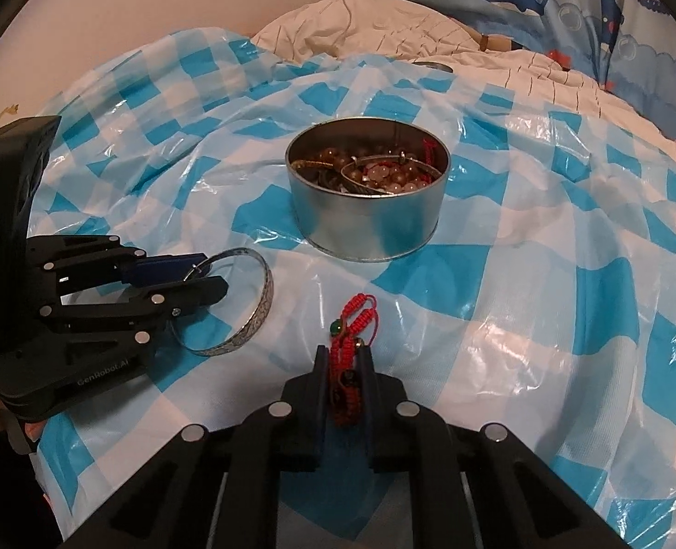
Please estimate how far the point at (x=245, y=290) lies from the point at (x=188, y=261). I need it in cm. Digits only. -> 4.4
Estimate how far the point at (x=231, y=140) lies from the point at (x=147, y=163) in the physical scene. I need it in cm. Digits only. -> 11.7
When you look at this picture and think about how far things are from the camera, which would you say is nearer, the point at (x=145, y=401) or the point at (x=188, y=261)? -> point at (x=145, y=401)
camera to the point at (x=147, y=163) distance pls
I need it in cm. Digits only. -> 25.7
